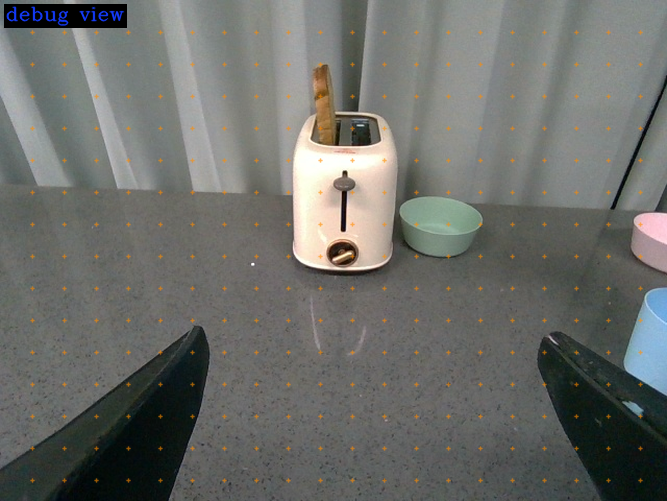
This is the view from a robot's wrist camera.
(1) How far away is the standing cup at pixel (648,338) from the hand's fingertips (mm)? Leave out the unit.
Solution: 398
